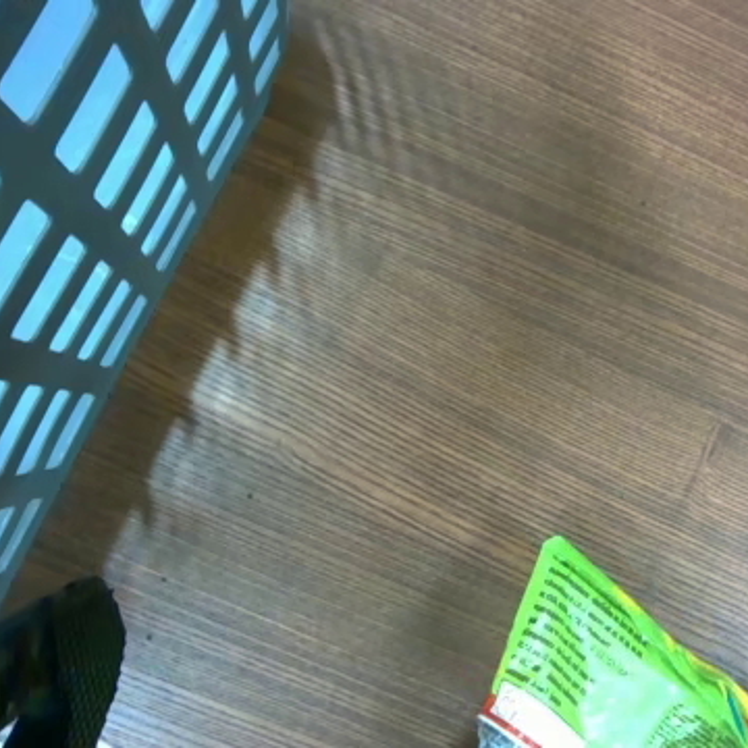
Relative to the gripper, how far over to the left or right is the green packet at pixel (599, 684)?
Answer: 52 millimeters to the right to line up with the green packet at pixel (599, 684).
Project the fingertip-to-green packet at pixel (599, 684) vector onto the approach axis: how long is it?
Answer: Close to 103 millimeters.
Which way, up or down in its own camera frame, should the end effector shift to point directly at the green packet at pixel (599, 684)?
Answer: Down.
